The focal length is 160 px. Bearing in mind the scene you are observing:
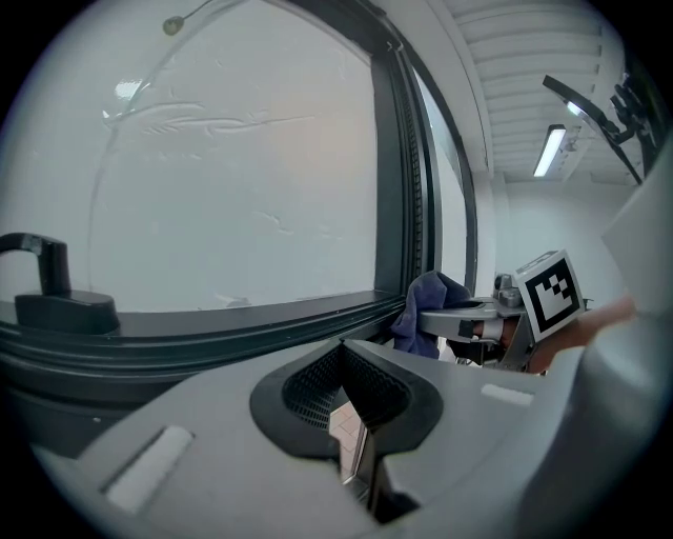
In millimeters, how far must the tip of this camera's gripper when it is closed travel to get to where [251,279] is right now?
117

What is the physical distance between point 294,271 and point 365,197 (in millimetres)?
184

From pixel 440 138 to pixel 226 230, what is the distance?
140.0 centimetres

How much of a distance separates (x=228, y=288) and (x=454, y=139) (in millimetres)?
2424

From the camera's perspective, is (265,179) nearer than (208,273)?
No

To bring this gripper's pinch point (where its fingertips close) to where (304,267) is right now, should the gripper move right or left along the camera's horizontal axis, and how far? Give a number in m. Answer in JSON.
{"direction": "left", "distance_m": 0.051}

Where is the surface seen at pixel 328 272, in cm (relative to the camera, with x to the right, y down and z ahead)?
(-1.3, 0.8, 22.7)

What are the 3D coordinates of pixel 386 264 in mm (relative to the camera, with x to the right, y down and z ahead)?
(88, -3, 282)

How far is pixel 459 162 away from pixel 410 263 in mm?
2127

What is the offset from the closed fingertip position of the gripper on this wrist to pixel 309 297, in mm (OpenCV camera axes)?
(-46, -12, 98)

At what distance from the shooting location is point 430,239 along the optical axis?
10.26 inches

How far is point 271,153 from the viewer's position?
0.517 feet

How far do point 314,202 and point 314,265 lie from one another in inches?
3.35

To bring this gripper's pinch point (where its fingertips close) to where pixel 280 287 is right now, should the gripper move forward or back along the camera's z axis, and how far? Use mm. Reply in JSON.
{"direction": "forward", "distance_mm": 70}

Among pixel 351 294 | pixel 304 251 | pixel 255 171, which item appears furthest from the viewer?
pixel 351 294

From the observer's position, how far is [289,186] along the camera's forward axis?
0.584ft

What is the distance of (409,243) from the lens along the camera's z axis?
255 millimetres

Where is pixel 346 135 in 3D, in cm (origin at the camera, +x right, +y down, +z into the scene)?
(1.5, -23.1, 23.3)

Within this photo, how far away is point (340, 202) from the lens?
0.766 ft

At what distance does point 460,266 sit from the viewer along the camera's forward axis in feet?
3.65

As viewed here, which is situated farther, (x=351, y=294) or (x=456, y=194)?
(x=456, y=194)

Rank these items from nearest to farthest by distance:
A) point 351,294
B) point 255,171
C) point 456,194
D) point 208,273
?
point 208,273, point 255,171, point 351,294, point 456,194

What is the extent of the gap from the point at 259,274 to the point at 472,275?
204.8 cm

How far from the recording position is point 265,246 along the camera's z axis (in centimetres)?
16.5

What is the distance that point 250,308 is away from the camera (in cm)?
15.2

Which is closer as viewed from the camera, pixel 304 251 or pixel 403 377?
pixel 403 377

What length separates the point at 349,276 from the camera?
0.840ft
